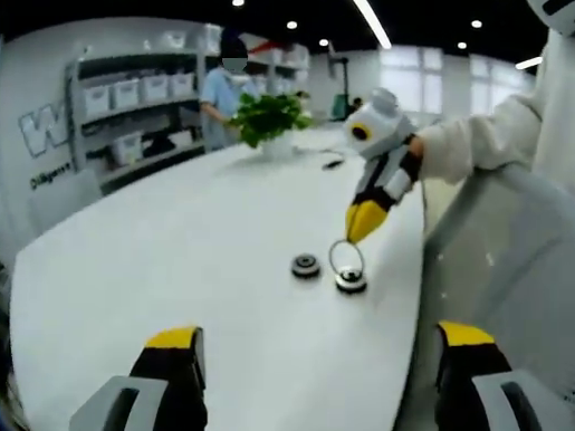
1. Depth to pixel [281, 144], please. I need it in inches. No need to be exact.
38 in
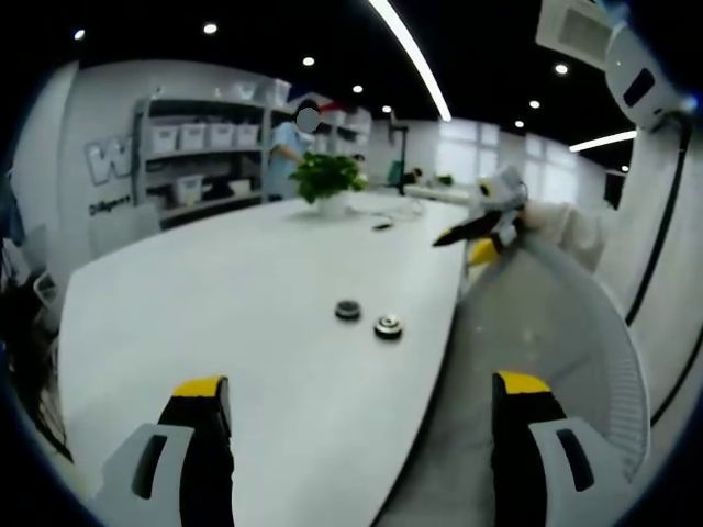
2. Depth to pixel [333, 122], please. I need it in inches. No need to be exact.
129 in
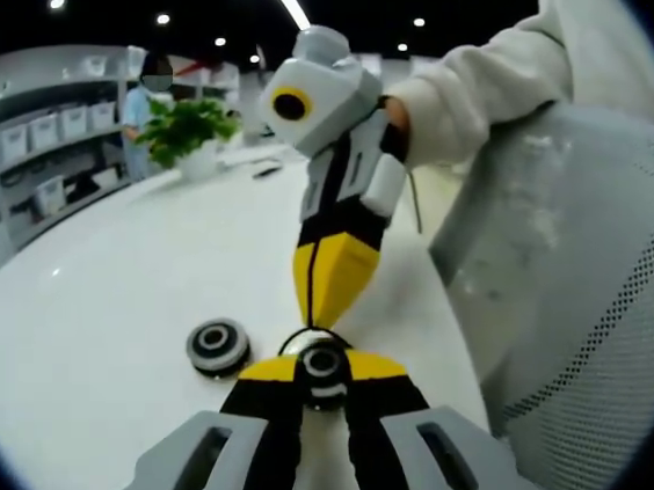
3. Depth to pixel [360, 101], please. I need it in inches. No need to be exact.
5 in
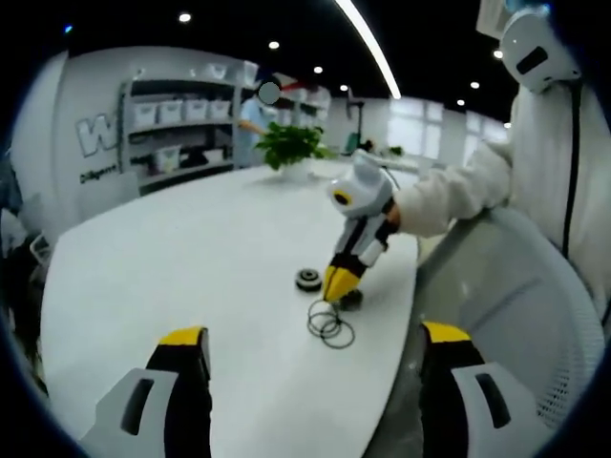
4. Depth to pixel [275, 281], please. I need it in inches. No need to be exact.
13 in
